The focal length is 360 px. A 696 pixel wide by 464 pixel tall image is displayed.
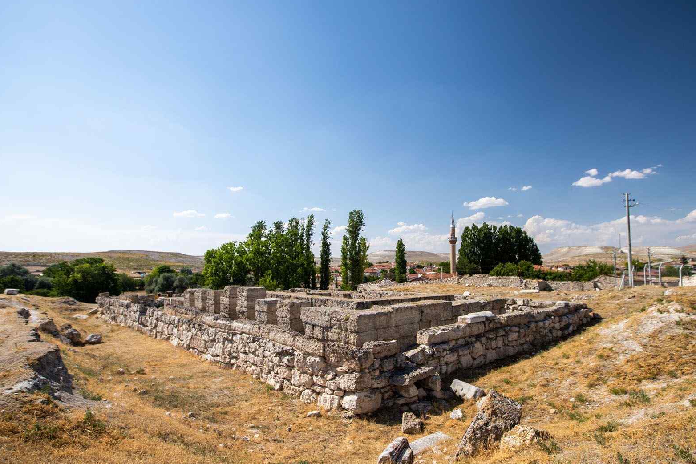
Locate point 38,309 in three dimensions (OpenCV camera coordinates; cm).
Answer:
(-1769, 454, 2100)

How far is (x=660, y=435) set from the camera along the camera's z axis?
428cm

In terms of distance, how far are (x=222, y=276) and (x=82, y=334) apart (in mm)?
17381

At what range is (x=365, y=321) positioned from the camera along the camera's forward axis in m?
8.23

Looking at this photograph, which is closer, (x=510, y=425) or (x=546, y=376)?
(x=510, y=425)

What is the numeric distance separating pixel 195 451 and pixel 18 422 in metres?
2.38

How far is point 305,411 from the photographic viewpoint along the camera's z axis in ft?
26.8

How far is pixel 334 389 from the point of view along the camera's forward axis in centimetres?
807

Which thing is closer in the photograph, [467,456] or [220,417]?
[467,456]

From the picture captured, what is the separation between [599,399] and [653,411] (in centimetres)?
163

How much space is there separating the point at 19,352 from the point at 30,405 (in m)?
4.34

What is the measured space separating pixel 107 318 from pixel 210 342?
14836 millimetres

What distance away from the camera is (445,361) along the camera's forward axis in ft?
28.8

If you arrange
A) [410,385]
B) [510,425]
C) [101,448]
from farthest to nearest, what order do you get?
[410,385], [510,425], [101,448]

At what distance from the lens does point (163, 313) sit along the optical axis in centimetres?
1760

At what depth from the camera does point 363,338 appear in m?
8.20

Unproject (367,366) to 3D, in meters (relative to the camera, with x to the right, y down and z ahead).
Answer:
(0.43, 2.95, 7.78)

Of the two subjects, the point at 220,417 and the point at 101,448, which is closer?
the point at 101,448

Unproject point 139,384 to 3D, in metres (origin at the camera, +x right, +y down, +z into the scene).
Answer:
(-5.77, 4.27, 10.06)

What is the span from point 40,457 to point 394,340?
22.0ft

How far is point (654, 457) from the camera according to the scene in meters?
3.82

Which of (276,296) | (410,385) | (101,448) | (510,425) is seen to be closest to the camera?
(101,448)

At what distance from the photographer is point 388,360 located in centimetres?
807
